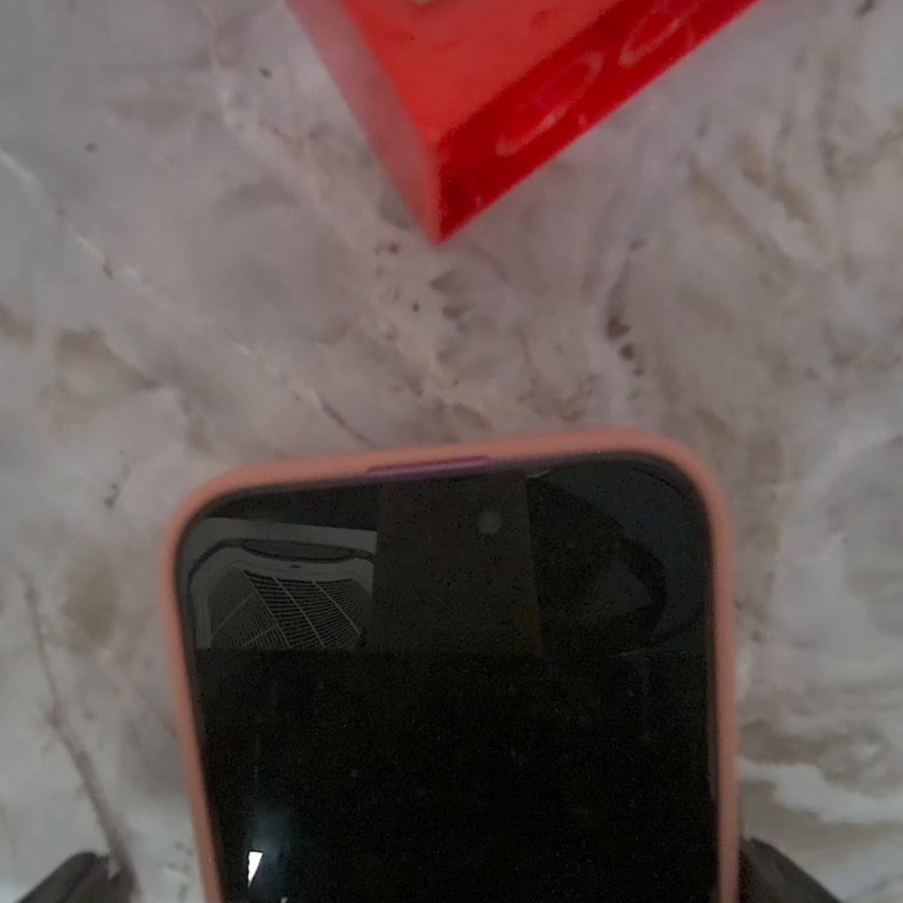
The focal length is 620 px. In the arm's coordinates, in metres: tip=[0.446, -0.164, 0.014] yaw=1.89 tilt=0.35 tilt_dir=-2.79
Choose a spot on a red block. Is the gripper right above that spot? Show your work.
Red block: at (484, 74)
Spot straight below the gripper: (422, 878)
Gap right in the picture ≈ 0.007 m
Gap up in the picture ≈ 0.090 m
Picture right, in the arm's axes = (cos(yaw), sin(yaw)) = (cos(1.89), sin(1.89)) = (-0.314, 0.949)
Picture up, in the arm's axes = (-sin(yaw), cos(yaw)) = (-0.949, -0.314)
Move = gap right × picture right + gap up × picture up = 0.007 × (-0.314, 0.949) + 0.090 × (-0.949, -0.314) = (-0.088, -0.022) m
New position = tip + move = (0.446, -0.164) + (-0.088, -0.022) = (0.358, -0.186) m
Length of the move = √((-0.088)² + (-0.022)²) = 0.091 m
Lined up (within 0.02 m)? 0.091 ≥ 0.02, so no
